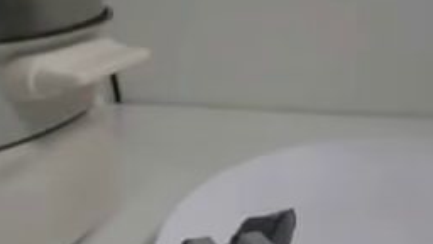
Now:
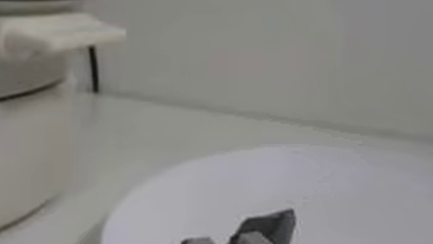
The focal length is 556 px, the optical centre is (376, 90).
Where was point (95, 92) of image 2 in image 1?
[119, 102]
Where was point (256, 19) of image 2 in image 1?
[269, 14]
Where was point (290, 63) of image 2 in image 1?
[307, 55]
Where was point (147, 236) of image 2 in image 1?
out of view
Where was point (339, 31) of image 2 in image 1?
[353, 18]
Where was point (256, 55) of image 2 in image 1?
[273, 50]
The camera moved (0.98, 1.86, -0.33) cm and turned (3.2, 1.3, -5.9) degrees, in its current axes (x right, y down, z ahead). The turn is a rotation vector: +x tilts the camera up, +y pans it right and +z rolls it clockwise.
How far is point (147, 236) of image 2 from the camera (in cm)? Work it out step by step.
Match in image 1: out of view, so can't triangulate
Estimated depth ≈ 32.9 cm
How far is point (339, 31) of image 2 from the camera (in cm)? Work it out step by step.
Match in image 1: (353, 18)
Lens distortion: small
With the camera's turn undone = (353, 18) rotated by (-3.2, -1.3, 5.9) degrees = (346, 47)
Parallax in y = 47 - 31 = 16 px
Pixels from centre = 47 - 90 = -43 px
Depth = (focal length * move down - pixels from centre * move ahead) / parallax = (556 * 1.86 - (-43) * (-0.33)) / 16 = (1034.16 - 14.19) / 16 = 1019.97 / 16 = 63.7 cm
